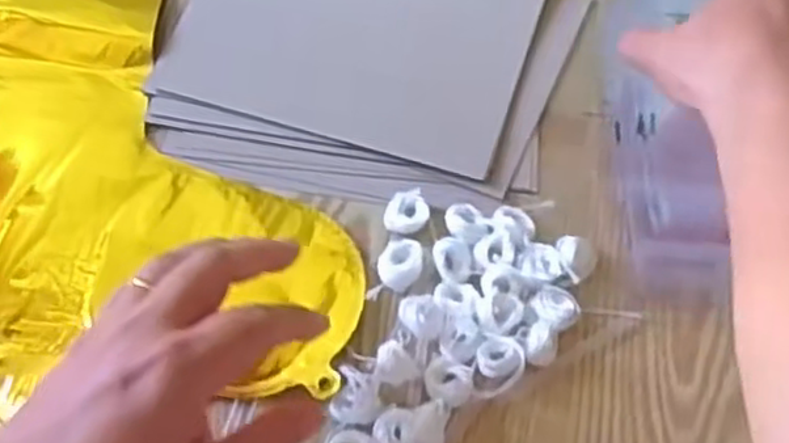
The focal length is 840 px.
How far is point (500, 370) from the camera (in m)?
0.373
